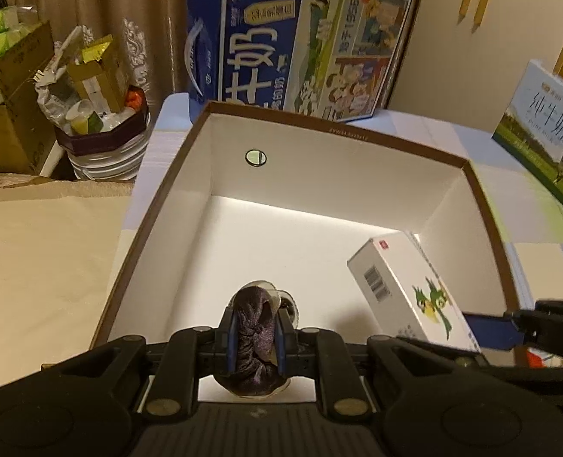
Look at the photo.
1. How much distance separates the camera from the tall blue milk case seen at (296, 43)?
approx. 31.0 centimeters
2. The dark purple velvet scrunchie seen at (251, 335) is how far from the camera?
approx. 12.4 centimeters
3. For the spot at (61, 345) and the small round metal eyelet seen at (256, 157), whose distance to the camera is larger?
the spot at (61, 345)
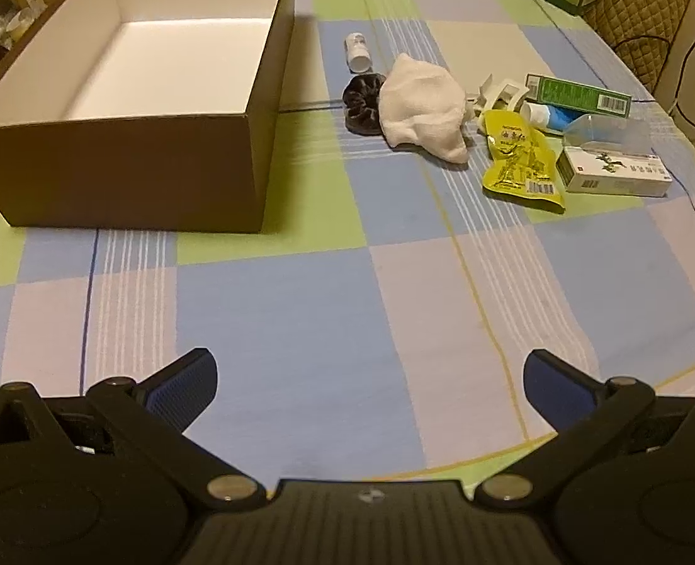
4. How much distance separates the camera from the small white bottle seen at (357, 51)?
approx. 45.2 centimeters
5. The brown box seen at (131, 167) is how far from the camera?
approx. 28.5 centimeters
